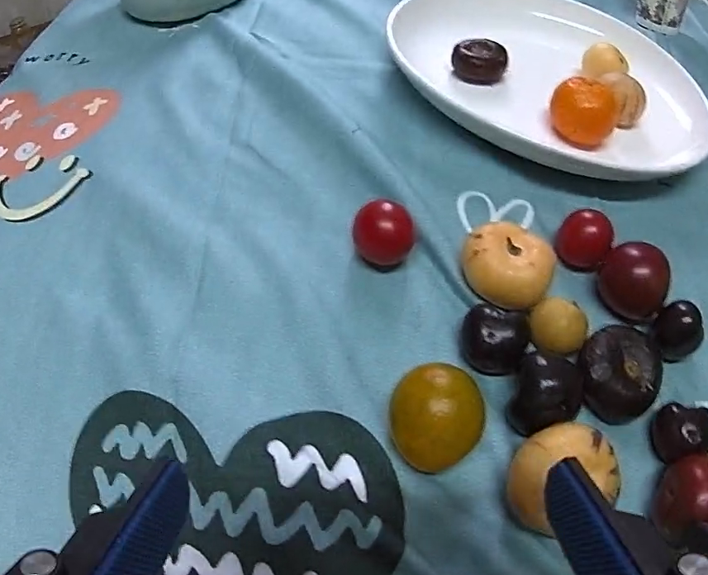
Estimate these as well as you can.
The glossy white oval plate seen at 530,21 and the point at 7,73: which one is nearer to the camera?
Pretty sure it's the glossy white oval plate seen at 530,21.
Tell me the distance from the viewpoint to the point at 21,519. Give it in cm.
Around 17.1 centimeters.
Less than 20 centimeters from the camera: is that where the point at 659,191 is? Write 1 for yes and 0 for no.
0
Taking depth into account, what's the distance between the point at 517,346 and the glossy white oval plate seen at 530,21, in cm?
32.8 centimeters
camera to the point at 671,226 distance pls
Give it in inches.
I'd say 10.7 inches.
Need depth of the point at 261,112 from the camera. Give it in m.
Close to 0.314 meters.
